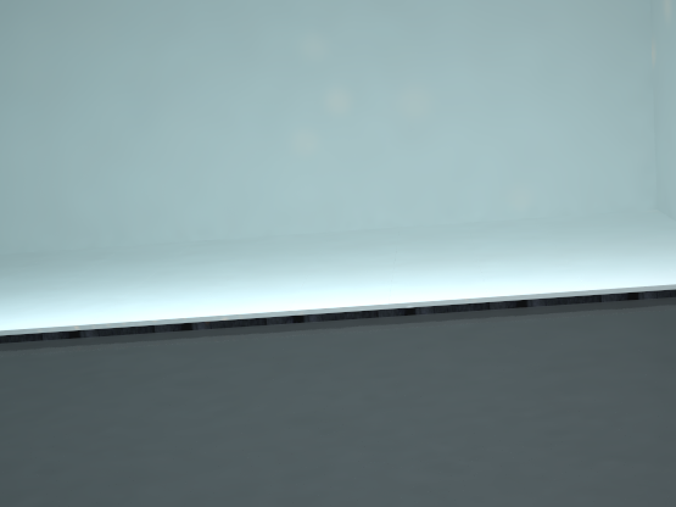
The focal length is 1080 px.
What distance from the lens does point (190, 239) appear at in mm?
7182

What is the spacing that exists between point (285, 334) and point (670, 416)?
1.92 m

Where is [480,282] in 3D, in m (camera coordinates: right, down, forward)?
(0.68, 0.14, 5.10)

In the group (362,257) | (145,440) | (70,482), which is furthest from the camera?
(362,257)

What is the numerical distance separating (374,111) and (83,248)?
2105mm

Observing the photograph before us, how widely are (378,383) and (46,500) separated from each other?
1237 mm

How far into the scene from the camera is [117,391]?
4.02m

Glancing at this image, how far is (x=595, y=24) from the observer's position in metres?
6.74

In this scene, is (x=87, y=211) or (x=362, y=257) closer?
(x=362, y=257)

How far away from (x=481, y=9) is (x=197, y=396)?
3.83m

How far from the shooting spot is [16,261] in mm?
6936

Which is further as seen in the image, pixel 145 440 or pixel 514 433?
pixel 145 440

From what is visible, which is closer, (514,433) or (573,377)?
(514,433)

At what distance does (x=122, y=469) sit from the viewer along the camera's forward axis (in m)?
3.20

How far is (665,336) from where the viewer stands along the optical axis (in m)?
4.06

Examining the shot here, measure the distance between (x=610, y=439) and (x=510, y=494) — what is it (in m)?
0.47

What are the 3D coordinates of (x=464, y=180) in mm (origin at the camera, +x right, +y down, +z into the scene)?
(823, -471, 6975)

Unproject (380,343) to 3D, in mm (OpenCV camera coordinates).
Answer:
(174, 362, 4369)

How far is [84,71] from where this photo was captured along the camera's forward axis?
7.04 metres

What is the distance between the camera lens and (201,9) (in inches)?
272

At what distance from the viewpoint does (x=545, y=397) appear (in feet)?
11.4

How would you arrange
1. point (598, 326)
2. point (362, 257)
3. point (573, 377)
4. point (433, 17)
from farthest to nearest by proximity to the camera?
point (433, 17) > point (362, 257) > point (598, 326) > point (573, 377)

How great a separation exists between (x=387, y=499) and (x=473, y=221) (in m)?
4.38
